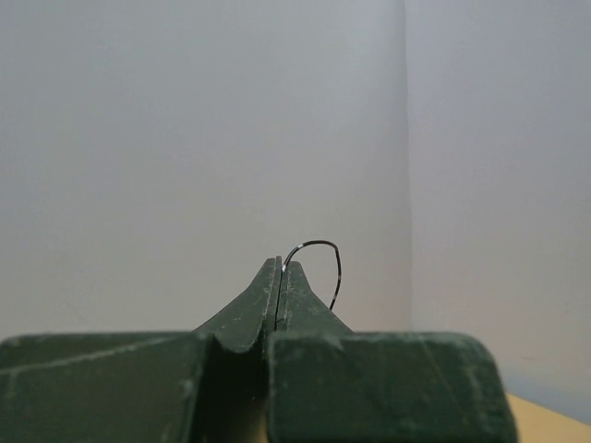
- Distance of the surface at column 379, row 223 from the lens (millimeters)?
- 745mm.
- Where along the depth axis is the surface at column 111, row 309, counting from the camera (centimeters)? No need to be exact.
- 38cm.
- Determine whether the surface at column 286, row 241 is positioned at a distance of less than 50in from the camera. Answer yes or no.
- Yes.
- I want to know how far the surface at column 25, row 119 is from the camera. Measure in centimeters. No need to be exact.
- 31cm.
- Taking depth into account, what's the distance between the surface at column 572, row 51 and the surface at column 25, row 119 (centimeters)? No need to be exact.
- 74cm.
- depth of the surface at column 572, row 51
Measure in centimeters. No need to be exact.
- 56cm.
